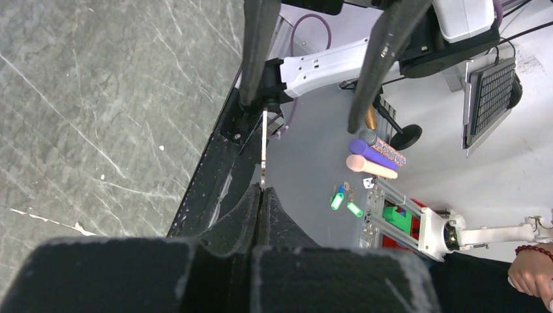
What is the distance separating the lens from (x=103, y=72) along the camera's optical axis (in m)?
0.479

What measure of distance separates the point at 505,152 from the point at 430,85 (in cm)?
61.7

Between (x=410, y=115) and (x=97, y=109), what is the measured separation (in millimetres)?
1200

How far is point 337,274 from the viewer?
0.104 ft

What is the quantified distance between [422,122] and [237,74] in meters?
0.984

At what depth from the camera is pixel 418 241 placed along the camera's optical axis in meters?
0.935

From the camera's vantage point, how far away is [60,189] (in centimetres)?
41.6

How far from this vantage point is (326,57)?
479 mm

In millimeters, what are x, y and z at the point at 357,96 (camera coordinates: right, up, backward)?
(40, 31, -139)

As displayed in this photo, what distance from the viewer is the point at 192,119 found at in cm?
56.0

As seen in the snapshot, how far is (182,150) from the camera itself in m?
0.538

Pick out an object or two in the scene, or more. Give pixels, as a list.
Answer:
- keyring [263, 147]

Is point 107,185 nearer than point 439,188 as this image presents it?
Yes

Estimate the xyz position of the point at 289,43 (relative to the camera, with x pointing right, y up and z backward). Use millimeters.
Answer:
(38, 310, -759)

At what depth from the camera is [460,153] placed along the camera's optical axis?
143.0 centimetres

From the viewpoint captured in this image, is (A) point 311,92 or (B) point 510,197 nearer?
(A) point 311,92

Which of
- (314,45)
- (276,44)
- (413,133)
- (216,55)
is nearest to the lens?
(216,55)

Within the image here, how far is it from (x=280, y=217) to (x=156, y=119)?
484mm
